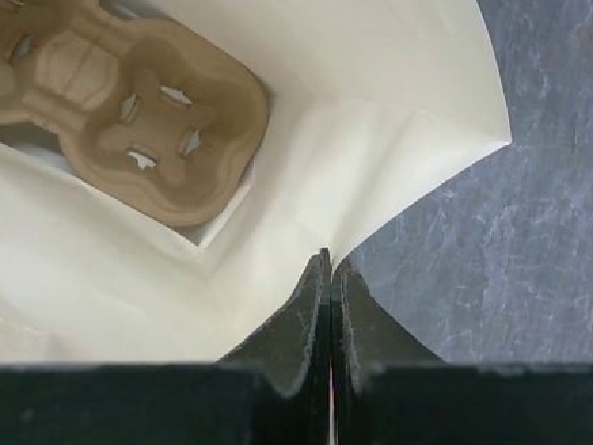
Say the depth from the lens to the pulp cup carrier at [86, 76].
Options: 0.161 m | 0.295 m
0.295 m

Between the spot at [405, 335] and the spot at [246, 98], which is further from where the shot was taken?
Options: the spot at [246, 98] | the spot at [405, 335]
the spot at [246, 98]

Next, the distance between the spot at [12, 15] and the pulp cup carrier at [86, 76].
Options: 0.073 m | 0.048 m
0.048 m

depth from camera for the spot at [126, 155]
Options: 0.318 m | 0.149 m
0.318 m

